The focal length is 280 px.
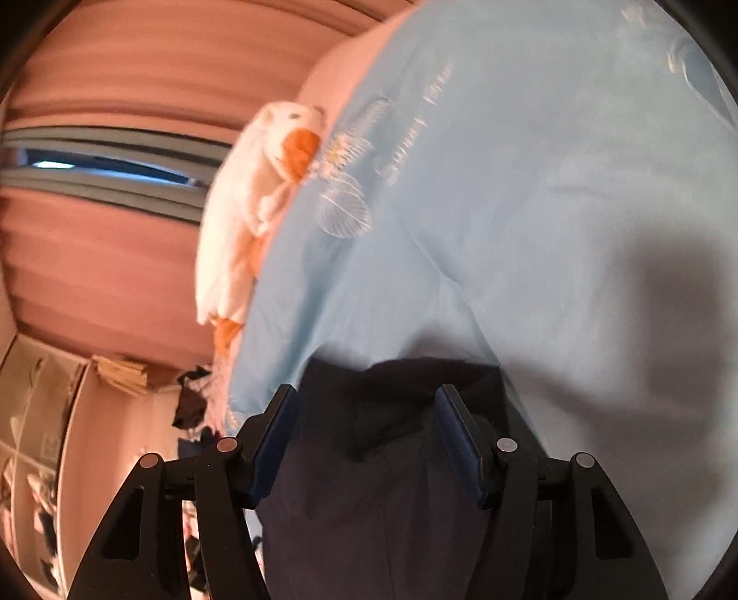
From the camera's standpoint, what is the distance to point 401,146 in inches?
10.56

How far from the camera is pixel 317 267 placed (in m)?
0.360

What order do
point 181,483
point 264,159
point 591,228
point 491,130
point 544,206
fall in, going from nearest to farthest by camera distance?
point 181,483 < point 591,228 < point 544,206 < point 491,130 < point 264,159

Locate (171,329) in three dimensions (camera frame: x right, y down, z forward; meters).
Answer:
(-1.069, 0.065, 1.278)

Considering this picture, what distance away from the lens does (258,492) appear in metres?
0.062

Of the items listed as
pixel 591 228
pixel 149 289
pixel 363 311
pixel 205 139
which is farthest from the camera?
pixel 149 289

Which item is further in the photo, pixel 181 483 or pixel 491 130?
pixel 491 130

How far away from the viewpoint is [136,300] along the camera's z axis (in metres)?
1.095

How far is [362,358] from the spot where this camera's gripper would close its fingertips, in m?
0.145

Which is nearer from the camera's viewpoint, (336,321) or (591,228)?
(591,228)

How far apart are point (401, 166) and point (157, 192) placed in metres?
1.130

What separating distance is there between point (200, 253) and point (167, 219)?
25.91 inches

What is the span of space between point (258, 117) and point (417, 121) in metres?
0.487

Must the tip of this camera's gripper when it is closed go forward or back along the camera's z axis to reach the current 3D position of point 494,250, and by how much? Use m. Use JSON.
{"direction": "forward", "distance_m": 0.032}

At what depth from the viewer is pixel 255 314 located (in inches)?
17.32

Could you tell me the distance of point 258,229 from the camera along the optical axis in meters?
0.505

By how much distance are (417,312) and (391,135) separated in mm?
208

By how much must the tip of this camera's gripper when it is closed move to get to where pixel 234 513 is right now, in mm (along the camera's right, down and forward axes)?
(-32, 9, -81)

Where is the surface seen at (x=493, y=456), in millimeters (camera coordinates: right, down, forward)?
(37, 41, 70)

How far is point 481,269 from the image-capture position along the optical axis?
0.551 ft

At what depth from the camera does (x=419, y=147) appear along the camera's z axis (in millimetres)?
245

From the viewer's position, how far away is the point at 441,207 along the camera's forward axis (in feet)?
0.687

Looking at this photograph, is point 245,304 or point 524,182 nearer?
point 524,182

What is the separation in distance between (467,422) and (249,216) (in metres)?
0.530

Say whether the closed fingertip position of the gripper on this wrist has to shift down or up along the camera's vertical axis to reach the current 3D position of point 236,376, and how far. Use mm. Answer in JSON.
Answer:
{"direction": "down", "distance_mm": 83}

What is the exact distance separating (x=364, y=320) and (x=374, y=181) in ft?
0.525

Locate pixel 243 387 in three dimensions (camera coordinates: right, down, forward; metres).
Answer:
(-0.241, 0.137, 0.502)
